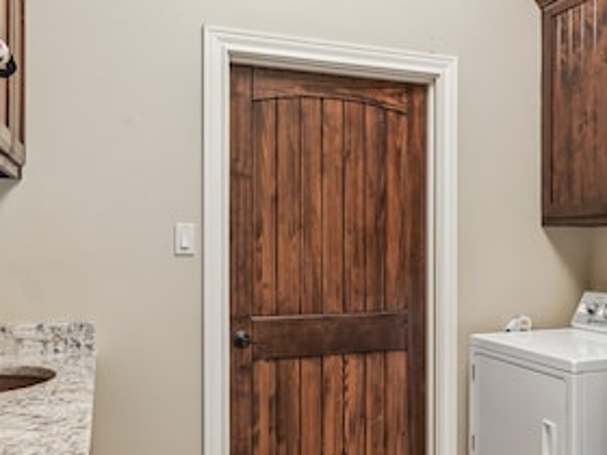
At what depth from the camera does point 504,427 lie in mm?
2474

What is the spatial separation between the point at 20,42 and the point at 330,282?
1.39 metres

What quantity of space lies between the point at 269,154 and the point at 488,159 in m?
0.96

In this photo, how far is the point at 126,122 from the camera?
2424mm

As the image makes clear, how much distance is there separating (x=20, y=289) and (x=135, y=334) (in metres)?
0.40

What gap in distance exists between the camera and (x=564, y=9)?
2812mm

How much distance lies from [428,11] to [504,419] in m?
1.68

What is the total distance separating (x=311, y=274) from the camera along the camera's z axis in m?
2.73

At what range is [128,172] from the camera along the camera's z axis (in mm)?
2426

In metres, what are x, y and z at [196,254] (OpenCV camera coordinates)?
(-0.38, 0.10, 2.49)

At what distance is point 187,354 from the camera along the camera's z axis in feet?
8.13

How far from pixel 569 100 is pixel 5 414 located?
2.37 meters

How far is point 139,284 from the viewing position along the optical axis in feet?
7.98

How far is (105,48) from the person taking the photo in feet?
7.90

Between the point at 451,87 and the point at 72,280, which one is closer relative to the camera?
the point at 72,280

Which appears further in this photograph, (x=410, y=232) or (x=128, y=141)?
(x=410, y=232)

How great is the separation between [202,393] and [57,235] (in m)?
0.75

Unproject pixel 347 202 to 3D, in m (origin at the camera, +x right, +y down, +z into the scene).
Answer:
(0.19, -0.10, 2.78)

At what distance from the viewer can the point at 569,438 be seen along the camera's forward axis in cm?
213

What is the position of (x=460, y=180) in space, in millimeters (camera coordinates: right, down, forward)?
(680, -199, 2833)

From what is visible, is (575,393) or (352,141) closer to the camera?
(575,393)
